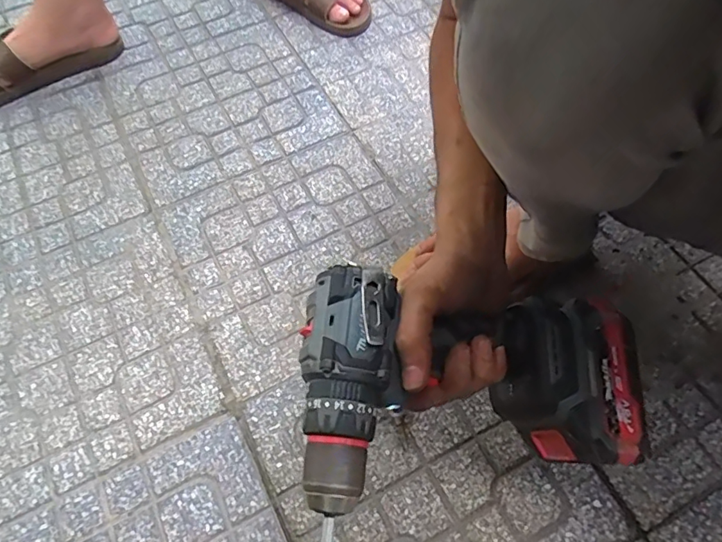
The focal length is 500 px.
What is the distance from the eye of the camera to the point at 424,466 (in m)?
0.52

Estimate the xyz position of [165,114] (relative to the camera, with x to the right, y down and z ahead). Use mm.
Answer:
(-295, -236, 763)

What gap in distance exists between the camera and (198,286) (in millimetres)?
622

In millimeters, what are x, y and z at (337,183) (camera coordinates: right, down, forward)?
(-33, -121, 695)

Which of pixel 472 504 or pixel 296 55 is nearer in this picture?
pixel 472 504

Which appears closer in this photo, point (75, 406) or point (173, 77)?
point (75, 406)

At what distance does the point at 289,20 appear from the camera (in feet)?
2.82

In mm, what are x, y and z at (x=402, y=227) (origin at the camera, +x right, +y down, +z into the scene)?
(54, -56, 657)

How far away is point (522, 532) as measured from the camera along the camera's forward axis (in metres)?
0.49

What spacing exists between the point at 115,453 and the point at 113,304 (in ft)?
0.58

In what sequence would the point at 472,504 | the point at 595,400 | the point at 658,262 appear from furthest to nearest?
1. the point at 658,262
2. the point at 472,504
3. the point at 595,400

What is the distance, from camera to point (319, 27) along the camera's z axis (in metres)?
0.84

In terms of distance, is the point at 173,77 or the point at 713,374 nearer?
the point at 713,374

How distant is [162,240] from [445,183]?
1.349 feet

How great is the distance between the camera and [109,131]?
29.35 inches

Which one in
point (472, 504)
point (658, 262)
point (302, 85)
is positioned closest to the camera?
point (472, 504)

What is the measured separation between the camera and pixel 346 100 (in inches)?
30.31

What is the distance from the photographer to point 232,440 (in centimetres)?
53.3

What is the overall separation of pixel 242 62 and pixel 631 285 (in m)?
0.66

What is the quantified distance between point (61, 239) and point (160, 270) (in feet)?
0.49

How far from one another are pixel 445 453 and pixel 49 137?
2.308 ft

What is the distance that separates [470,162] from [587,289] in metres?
0.29

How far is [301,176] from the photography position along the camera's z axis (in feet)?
2.31
